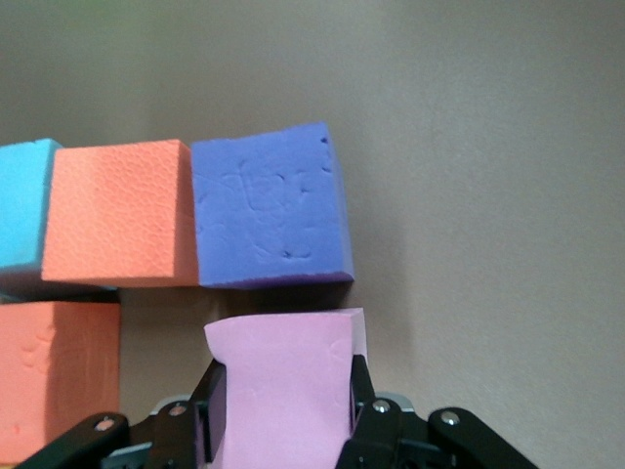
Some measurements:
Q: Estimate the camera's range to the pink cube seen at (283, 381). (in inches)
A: 5.6
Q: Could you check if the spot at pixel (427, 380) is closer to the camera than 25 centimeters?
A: yep
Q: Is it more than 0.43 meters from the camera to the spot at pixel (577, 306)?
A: nope
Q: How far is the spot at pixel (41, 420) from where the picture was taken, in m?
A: 0.152
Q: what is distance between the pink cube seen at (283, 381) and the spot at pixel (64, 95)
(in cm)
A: 24.7
